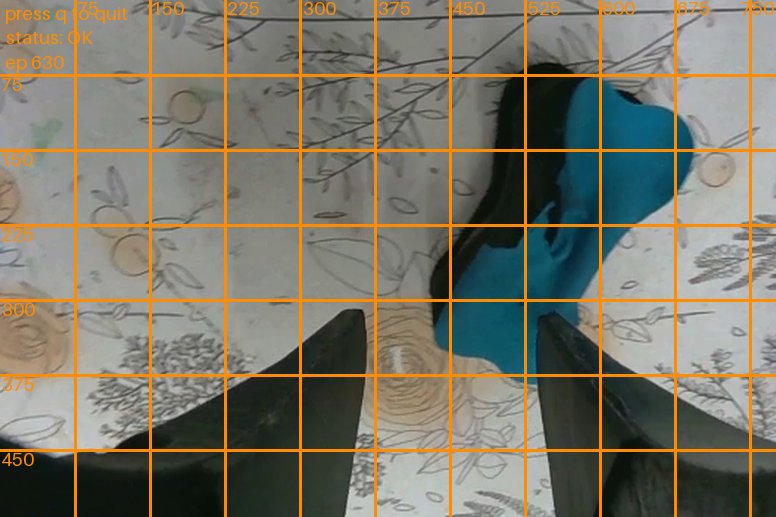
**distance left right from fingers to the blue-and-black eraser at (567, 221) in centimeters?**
3.0 cm right

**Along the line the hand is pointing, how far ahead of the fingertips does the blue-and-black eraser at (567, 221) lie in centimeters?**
Roughly 2.7 cm

